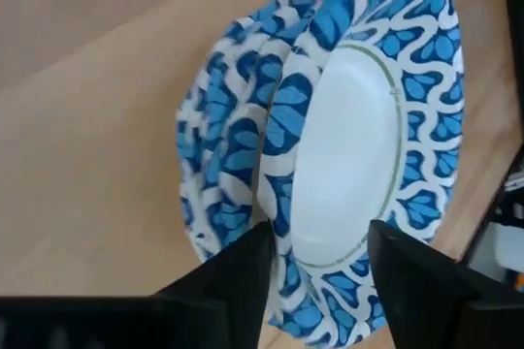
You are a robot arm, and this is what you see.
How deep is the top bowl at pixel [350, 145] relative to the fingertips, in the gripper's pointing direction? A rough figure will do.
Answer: 4 in
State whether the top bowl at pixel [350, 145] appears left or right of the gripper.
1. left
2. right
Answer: 2
